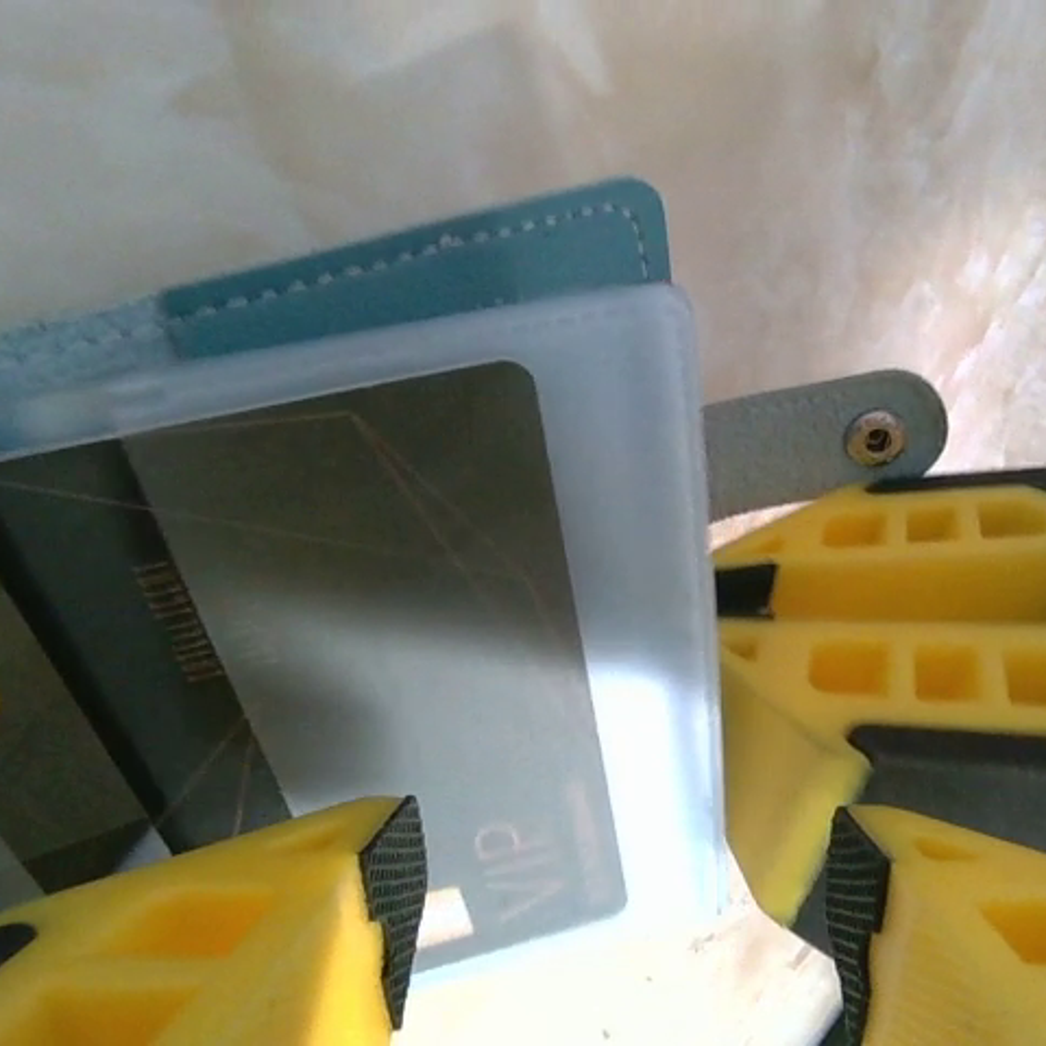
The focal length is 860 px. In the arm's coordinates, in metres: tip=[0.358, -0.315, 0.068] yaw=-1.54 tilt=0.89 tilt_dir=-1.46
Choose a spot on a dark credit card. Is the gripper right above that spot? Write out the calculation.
Dark credit card: at (375, 611)
Going straight down, the gripper lands at: (530, 786)
Offset right in the image ≈ -0.012 m
Offset up in the image ≈ 0.025 m
Image right, in the arm's axes = (cos(yaw), sin(yaw)) = (cos(-1.54), sin(-1.54)) = (0.031, -1.000)
Image up, in the arm's axes = (-sin(yaw), cos(yaw)) = (1.000, 0.031)
Move = offset right × image right + offset up × image up = -0.012 × (0.031, -1.000) + 0.025 × (1.000, 0.031) = (0.025, 0.013) m
Target = tip + move = (0.358, -0.315) + (0.025, 0.013) = (0.383, -0.302) m
Distance to move = √(0.025² + 0.013²) = 0.028 m
Lined up (within 0.02 m)? 0.028 ≥ 0.02, so no
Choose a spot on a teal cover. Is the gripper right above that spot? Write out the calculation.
Teal cover: at (439, 264)
Going straight down, the gripper lands at: (530, 786)
Offset right in the image ≈ 0.004 m
Offset up in the image ≈ 0.059 m
Image right, in the arm's axes = (cos(yaw), sin(yaw)) = (cos(-1.54), sin(-1.54)) = (0.031, -1.000)
Image up, in the arm's axes = (-sin(yaw), cos(yaw)) = (1.000, 0.031)
Move = offset right × image right + offset up × image up = 0.004 × (0.031, -1.000) + 0.059 × (1.000, 0.031) = (0.059, -0.002) m
Target = tip + move = (0.358, -0.315) + (0.059, -0.002) = (0.417, -0.317) m
Distance to move = √(0.059² + (-0.002)²) = 0.059 m
Lined up (within 0.02 m)? 0.059 ≥ 0.02, so no
